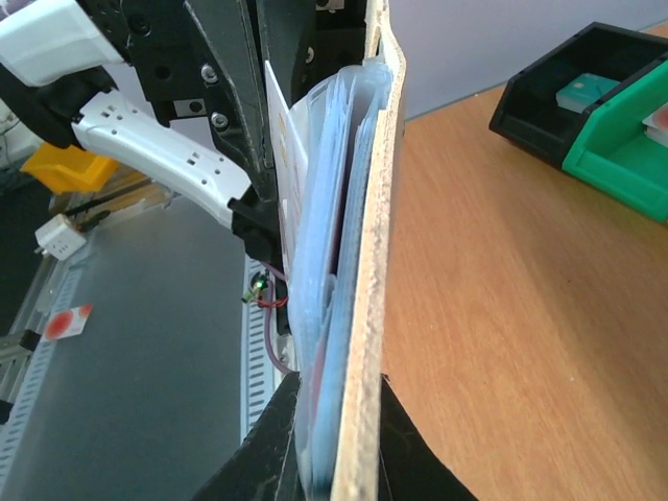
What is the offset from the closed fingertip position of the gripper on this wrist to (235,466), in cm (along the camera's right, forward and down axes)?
(-1.4, -4.0, -0.4)

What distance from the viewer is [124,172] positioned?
2.997 ft

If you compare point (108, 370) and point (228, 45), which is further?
point (108, 370)

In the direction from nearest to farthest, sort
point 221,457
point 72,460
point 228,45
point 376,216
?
1. point 376,216
2. point 228,45
3. point 221,457
4. point 72,460

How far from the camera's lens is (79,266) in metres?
0.752

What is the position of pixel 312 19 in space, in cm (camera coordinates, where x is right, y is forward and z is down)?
(-0.7, 14.5, -8.1)

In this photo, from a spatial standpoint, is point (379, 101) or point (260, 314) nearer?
point (379, 101)

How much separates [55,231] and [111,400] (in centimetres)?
38.1

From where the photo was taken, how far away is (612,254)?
42.0cm

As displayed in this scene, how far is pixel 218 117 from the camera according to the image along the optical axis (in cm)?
17.2

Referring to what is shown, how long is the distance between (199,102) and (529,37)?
66.3 centimetres

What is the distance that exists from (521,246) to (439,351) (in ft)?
0.504

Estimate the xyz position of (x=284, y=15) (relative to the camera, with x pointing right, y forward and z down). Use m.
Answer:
(-0.016, 0.142, -0.081)

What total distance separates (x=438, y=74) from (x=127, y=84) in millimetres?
503

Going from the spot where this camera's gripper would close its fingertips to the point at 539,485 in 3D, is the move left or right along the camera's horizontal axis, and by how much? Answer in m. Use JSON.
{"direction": "right", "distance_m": 0.167}

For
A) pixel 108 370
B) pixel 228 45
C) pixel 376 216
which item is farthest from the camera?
pixel 108 370

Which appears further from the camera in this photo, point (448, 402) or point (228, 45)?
point (448, 402)

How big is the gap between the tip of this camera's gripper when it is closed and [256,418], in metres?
0.393

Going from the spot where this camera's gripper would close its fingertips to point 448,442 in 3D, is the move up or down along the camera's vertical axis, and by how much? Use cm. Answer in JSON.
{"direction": "down", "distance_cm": 14.3}

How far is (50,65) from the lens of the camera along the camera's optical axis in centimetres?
35.7

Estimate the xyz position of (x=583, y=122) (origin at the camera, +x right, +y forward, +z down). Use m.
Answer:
(0.278, 0.447, -0.137)

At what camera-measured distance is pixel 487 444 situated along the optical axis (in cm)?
35.8

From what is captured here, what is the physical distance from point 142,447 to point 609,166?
60.9 cm

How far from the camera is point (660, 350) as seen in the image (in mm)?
354

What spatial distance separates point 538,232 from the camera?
465 millimetres

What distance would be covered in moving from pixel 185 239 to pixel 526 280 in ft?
1.708

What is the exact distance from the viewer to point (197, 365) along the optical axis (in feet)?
1.706
